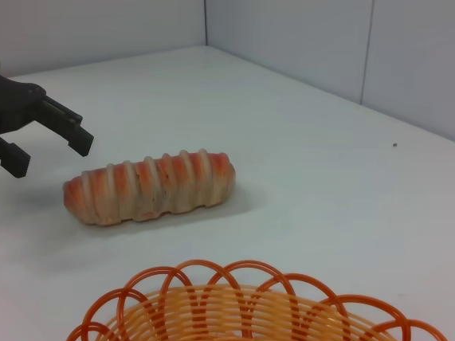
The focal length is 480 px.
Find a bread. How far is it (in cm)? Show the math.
Position in the image: (151, 187)
Endpoints: (64, 205), (235, 171)
Span in pixels = √((235 − 64)² + (205 − 171)²) = 174 px
True span ≈ 14.5 cm
Distance from the camera = focal length × true span / span in pixels = 480 × 14.5 / 174 = 40.0 cm
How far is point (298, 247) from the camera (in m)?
0.361
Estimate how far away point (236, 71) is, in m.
0.782
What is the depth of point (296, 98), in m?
0.651
